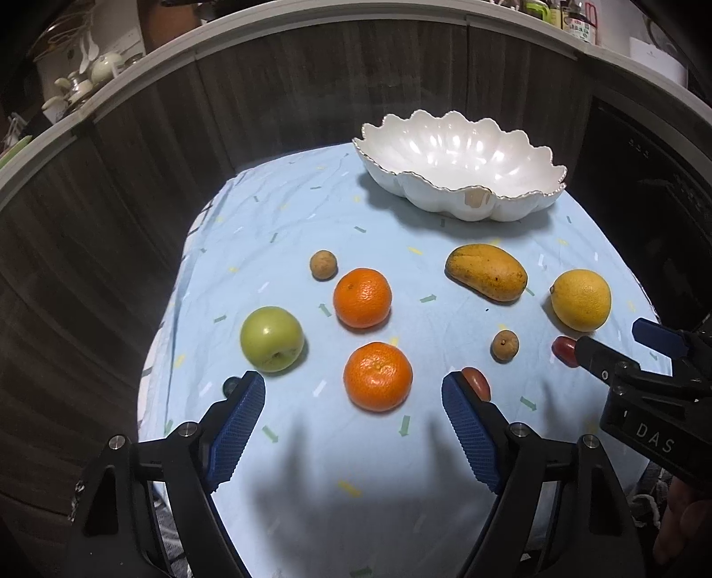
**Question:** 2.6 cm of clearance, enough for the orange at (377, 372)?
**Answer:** No.

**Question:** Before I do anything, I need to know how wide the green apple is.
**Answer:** Best guess: 4.7 cm.

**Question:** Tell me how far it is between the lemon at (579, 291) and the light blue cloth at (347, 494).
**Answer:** It comes to 23.0 cm.

